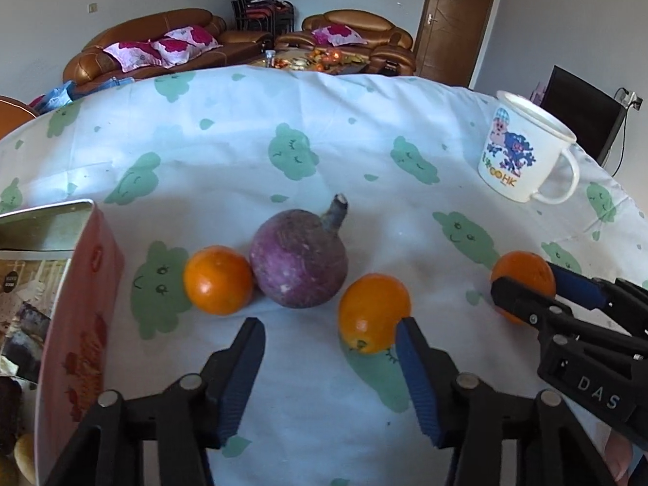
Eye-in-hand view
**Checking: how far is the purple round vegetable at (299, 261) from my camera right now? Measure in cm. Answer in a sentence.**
Seen from the camera, the purple round vegetable at (299, 261) lies at a depth of 13.2 centimetres.

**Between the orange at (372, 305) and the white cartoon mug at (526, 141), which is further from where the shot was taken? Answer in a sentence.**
For the white cartoon mug at (526, 141) versus the orange at (372, 305), the deeper object is the white cartoon mug.

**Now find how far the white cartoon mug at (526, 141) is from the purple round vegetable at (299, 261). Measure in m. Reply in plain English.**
Straight-line distance, the purple round vegetable at (299, 261) to the white cartoon mug at (526, 141): 0.246 metres.

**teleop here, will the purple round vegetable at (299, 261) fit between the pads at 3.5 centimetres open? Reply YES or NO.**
NO.

